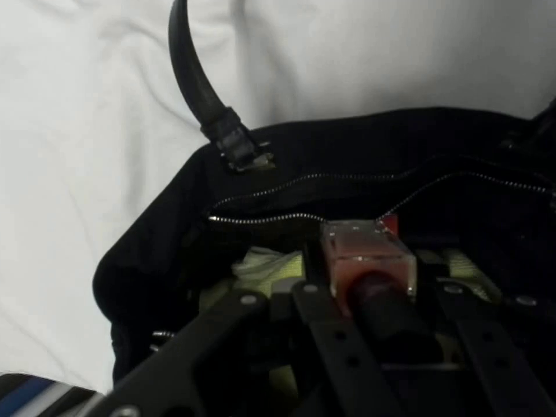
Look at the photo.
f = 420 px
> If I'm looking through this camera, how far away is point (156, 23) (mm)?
290
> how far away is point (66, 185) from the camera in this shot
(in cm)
36.7
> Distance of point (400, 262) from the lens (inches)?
5.4
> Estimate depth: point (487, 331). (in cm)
9.8
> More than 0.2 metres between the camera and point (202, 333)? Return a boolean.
False
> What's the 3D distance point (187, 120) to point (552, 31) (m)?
0.231
